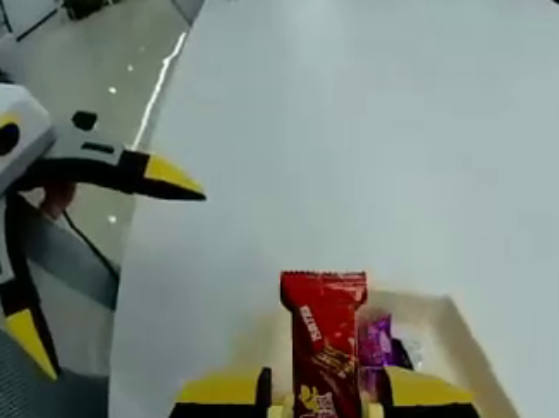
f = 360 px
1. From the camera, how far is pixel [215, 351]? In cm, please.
Around 28.3cm.
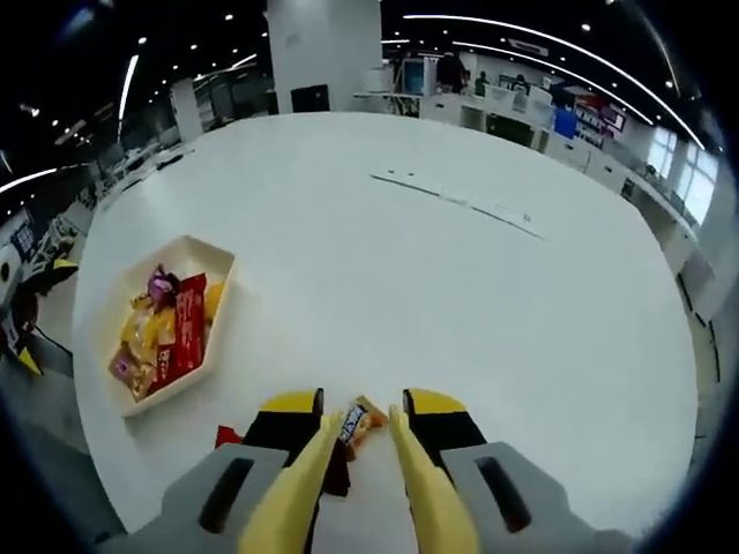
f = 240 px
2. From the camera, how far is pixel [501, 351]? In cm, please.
Around 16.9cm.
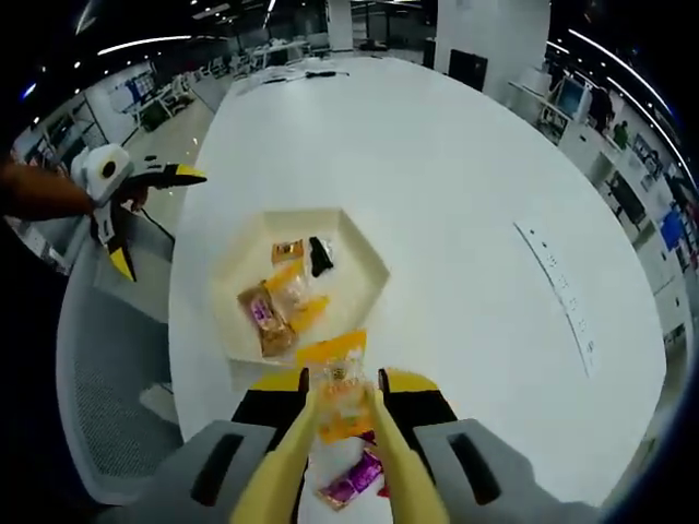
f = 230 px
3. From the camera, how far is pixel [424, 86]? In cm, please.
Around 68.1cm.
